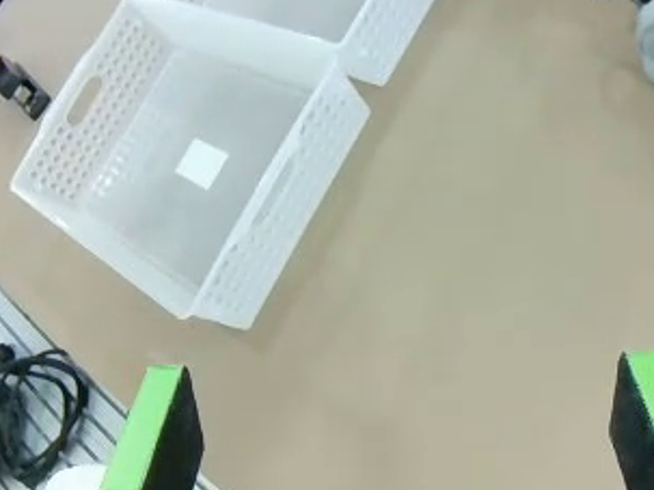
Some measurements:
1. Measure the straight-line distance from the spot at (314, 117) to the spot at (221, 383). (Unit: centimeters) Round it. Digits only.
21
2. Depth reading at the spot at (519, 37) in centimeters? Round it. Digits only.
55
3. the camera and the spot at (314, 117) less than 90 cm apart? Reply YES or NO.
YES
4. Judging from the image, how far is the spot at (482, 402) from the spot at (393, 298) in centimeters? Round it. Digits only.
10
